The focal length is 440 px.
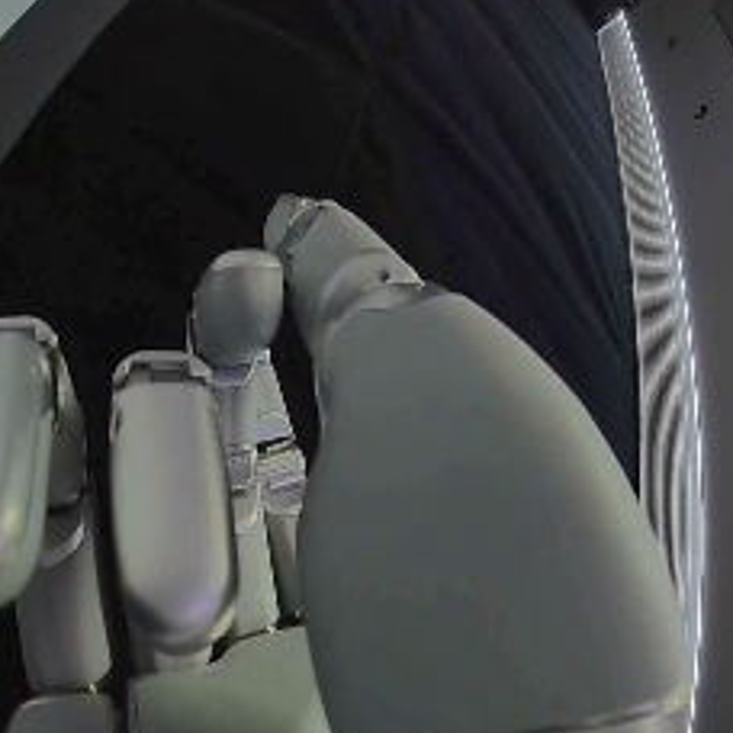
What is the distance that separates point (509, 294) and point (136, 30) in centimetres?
94.5

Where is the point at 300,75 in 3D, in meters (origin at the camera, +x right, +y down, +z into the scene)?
(-0.129, -0.467, 0.786)

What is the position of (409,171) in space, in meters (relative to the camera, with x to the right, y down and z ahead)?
(0.098, -0.346, 0.923)

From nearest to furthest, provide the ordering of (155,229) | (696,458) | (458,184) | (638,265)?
(155,229) → (458,184) → (696,458) → (638,265)

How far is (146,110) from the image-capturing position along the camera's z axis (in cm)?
59.3

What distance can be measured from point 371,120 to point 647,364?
1330 millimetres

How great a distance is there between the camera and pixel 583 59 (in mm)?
1996

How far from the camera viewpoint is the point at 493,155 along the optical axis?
114.3 cm

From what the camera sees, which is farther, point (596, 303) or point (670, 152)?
point (670, 152)

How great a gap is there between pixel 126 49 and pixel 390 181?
55.1 cm

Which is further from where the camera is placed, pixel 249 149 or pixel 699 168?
pixel 699 168

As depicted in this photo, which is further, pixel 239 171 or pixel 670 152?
pixel 670 152

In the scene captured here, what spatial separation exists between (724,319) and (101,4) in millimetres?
1957

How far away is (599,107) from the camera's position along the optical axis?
6.342ft

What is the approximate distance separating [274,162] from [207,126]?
0.129 metres

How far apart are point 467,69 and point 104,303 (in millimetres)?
1127

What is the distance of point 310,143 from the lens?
2.543ft

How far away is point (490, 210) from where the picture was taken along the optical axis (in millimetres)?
1079

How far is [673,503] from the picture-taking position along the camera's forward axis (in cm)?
127.5

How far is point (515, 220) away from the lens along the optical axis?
3.768 ft

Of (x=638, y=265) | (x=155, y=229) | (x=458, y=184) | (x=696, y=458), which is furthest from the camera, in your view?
(x=638, y=265)

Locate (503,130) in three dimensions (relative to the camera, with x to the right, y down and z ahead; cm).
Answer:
(41.8, -57.4, 120.8)

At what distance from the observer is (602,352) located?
1.349 m
